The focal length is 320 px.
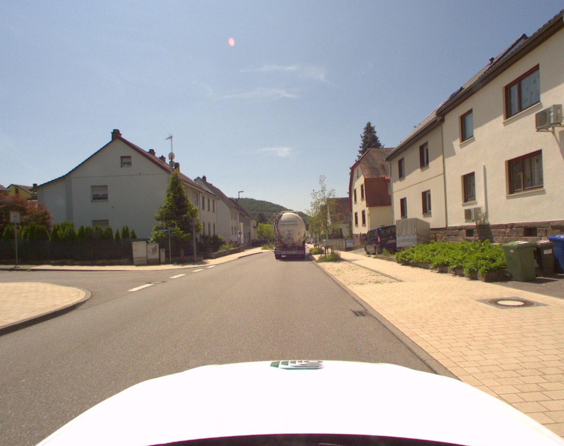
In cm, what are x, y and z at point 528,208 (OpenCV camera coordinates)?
(871, -50, 1113)

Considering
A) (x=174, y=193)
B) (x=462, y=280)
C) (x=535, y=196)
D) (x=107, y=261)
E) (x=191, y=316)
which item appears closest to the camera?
(x=191, y=316)

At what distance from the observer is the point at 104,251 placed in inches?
799

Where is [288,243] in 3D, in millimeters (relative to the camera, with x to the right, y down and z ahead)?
(564, 1557, 24432)

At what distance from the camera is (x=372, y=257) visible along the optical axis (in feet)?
68.8

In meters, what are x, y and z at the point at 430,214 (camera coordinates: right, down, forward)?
(8.75, -0.49, 18.74)

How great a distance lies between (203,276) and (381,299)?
29.2 feet

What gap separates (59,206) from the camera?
28766 millimetres

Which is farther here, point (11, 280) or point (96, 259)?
point (96, 259)

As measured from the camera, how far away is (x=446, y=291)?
790 cm

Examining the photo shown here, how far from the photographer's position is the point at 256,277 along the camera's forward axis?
12.9 metres

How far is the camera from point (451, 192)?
16347 millimetres

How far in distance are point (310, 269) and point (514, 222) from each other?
350 inches

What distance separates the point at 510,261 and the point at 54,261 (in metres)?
22.7

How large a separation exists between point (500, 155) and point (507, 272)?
226 inches

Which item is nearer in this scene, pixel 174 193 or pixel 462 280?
pixel 462 280

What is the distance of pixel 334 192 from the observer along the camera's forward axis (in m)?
22.1

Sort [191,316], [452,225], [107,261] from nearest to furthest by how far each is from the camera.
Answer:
[191,316], [452,225], [107,261]

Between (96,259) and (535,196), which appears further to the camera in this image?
(96,259)

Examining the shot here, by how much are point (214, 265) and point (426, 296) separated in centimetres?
1621

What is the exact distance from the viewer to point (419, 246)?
1547 centimetres

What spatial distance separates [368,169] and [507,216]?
22496 millimetres

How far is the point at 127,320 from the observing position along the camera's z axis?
20.9 ft
